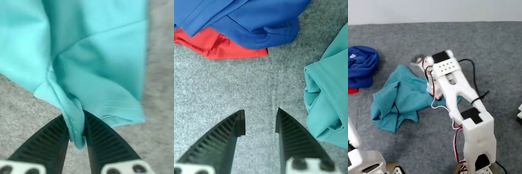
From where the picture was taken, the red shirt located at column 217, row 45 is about 22.2 cm away.
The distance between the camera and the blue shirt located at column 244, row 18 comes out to 17.8 cm.
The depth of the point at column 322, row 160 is 7.9 cm.
